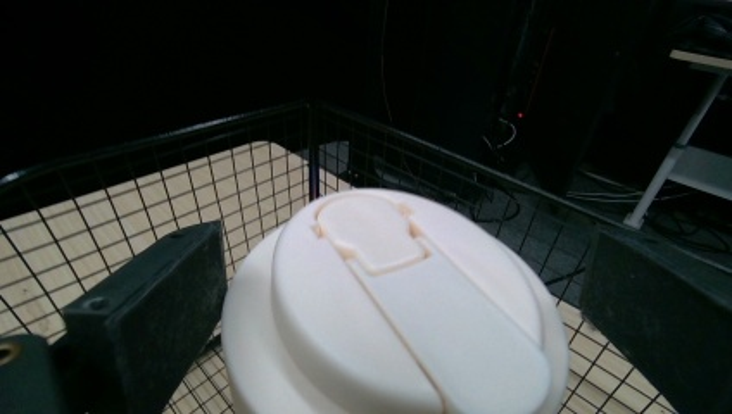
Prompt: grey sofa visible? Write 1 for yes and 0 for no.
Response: 0

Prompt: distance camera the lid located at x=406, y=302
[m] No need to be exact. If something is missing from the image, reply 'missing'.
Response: I'd estimate 0.08 meters.

